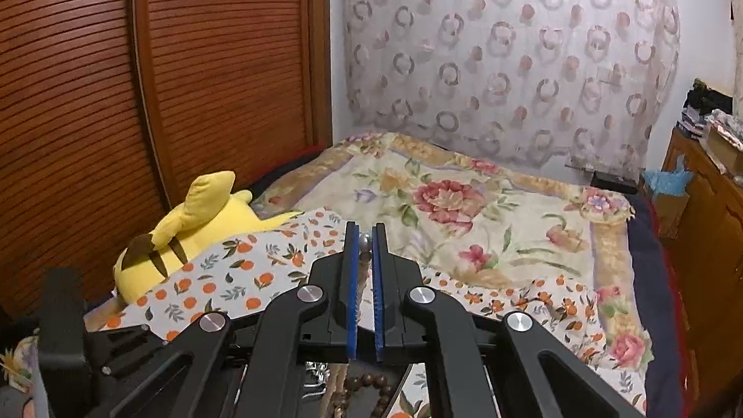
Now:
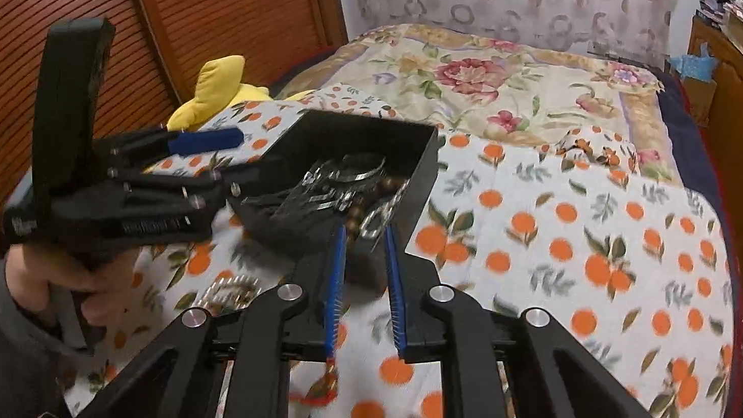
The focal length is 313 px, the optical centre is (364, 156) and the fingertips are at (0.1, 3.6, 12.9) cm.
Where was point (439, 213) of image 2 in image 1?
[408, 402]
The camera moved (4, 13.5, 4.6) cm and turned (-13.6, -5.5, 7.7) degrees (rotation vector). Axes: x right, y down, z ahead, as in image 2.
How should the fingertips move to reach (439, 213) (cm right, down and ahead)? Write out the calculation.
Match in image 1: (408, 402)
Lens distortion: too large to triangulate
Depth ≈ 24.8 cm
Right of the camera ≈ 6.1 cm
Down from the camera ≈ 4.7 cm
Offset = (right, down, depth) − fingertips = (6.1, 4.7, 24.8) − (0.1, 3.6, 12.9) = (6.0, 1.1, 11.9) cm
Between the fingers? no
